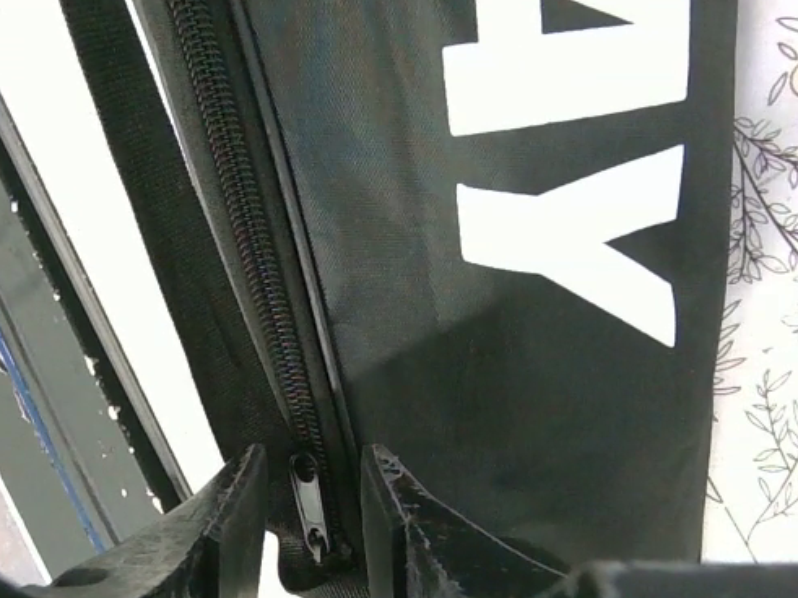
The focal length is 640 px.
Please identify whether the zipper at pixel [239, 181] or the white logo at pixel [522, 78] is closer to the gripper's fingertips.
zipper
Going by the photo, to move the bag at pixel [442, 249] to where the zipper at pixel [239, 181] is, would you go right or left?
left
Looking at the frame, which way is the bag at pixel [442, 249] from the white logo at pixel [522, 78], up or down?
down
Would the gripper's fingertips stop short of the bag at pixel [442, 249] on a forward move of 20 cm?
no
